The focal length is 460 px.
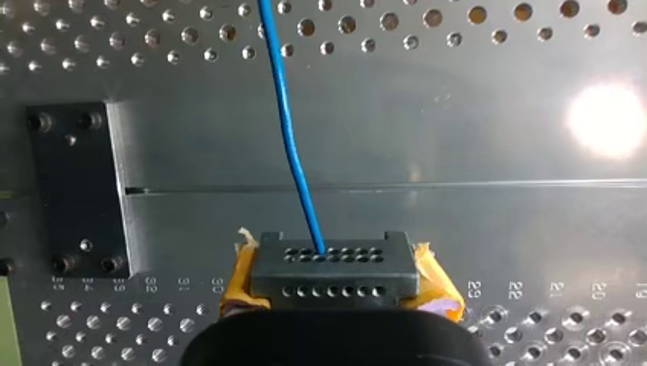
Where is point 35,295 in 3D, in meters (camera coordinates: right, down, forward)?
(-0.175, 0.060, 0.279)

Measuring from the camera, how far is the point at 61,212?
0.261 m

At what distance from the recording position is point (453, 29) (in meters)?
0.216

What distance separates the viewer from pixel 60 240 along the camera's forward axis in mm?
265

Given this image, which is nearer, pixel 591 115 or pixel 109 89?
pixel 591 115

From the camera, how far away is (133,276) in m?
0.267

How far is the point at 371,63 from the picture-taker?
0.224 metres

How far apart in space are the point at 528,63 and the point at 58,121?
242 millimetres

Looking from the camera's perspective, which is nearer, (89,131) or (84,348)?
(89,131)

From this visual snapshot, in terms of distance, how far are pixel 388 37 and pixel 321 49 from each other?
0.108ft

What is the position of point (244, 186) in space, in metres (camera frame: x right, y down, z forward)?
(-0.043, -0.005, 0.246)

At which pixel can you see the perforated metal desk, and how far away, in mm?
[533,252], 231 mm

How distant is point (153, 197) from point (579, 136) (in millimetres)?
220

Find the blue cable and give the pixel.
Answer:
[295,153]

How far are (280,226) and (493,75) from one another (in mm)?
131

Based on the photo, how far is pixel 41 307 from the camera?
0.918 feet

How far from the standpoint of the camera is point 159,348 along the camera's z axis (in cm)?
27.4

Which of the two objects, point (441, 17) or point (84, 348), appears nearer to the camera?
point (441, 17)

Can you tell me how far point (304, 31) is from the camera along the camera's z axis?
0.226m
